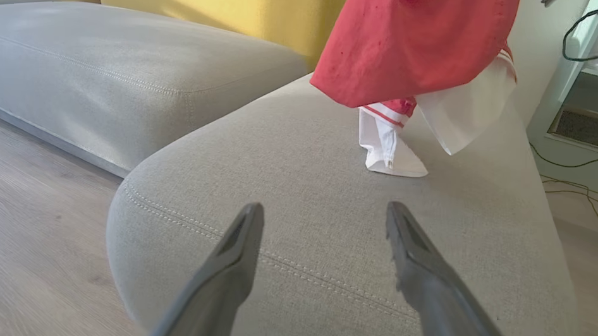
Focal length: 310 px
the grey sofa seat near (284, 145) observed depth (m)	0.411
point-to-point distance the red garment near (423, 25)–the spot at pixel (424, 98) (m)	0.069
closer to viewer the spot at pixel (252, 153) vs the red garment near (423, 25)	red garment near (423, 25)
